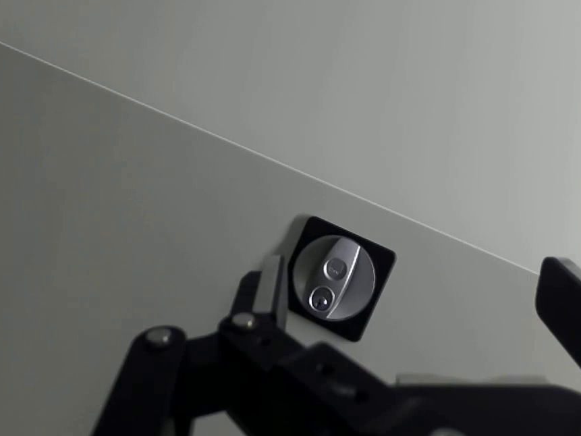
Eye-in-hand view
Euclidean distance the surface at (86, 313) to the surface at (47, 16)	36.4cm
deeper object, the black square plate at (382, 254) vs the surface at (47, 16)	the surface at (47, 16)
Distance (the surface at (521, 328), the black square plate at (382, 254))	13.6cm
the surface at (472, 254) depth estimate	41.5cm
